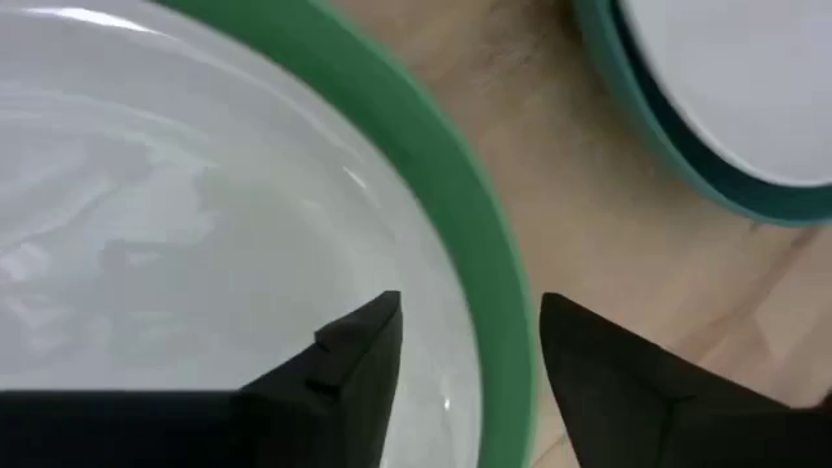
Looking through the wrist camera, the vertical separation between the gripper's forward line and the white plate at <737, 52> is 69 mm up.
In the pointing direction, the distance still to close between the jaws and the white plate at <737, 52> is 99 mm.
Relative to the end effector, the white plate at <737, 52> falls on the right.
